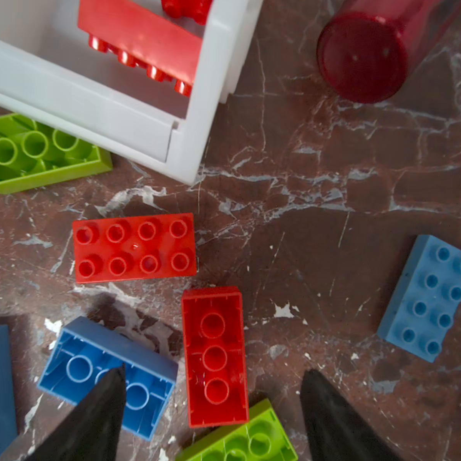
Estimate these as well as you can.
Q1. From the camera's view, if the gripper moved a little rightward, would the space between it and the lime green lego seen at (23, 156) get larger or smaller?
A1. larger

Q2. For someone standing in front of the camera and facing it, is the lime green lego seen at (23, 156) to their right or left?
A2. right

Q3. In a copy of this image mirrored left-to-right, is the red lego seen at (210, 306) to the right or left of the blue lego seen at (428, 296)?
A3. right

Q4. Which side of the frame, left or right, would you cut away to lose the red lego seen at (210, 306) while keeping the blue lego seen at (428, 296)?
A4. left

